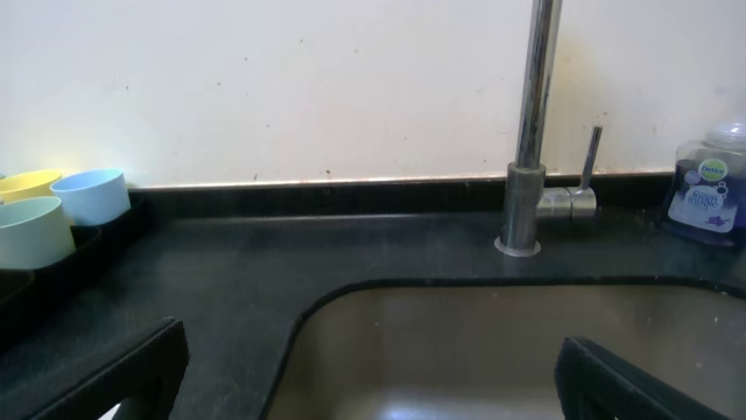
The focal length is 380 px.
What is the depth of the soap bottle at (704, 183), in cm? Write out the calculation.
Actual size ≈ 10.8 cm
Endpoints: (704, 139), (704, 242)
Apparent size = 242 - 139 = 103 px
Depth = focal length · actual size / apparent size = 380 · 10.8 / 103 = 39.8 cm
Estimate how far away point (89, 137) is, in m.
0.511
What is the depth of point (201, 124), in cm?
49.3
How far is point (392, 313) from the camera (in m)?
0.364
